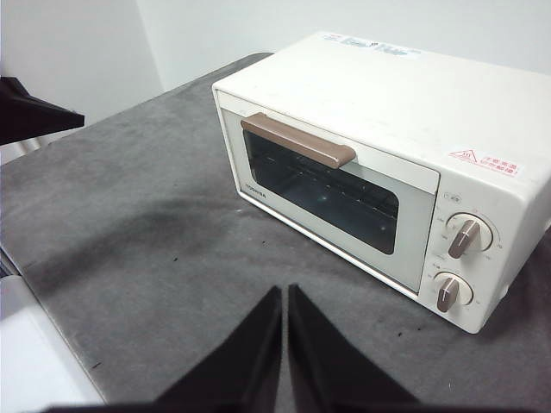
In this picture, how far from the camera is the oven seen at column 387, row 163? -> 34.1 centimetres
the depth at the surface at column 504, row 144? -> 31.3 centimetres
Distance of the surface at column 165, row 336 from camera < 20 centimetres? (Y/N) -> N
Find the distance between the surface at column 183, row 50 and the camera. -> 137.9 centimetres
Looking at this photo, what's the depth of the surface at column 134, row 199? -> 65.2 centimetres
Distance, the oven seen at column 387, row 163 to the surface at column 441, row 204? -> 5.7 centimetres
